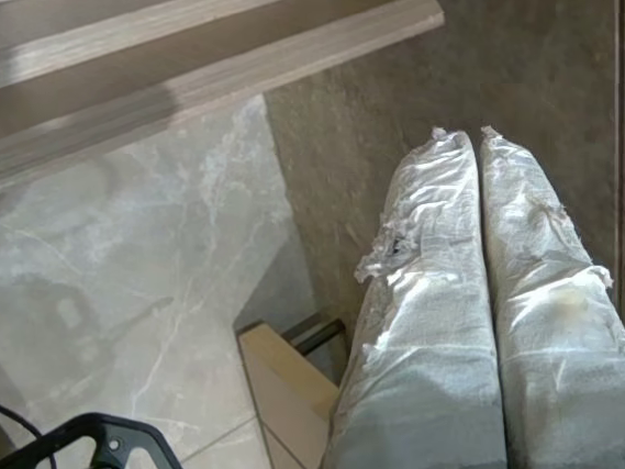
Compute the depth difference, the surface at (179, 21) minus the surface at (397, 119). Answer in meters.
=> -0.229 m
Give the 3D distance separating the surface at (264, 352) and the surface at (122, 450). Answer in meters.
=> 0.516 m
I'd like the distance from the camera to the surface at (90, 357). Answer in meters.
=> 0.886 m
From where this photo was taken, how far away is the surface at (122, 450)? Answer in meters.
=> 0.445 m
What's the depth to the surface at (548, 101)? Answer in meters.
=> 0.463 m
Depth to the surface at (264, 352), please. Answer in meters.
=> 0.958 m
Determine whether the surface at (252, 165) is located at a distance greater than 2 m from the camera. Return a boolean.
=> false
